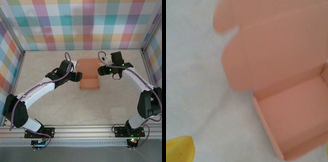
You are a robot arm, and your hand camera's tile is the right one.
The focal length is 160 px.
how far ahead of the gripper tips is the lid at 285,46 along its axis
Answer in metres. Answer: About 0.164m, forward only.
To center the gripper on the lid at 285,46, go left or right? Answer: For the lid at 285,46, it's right.
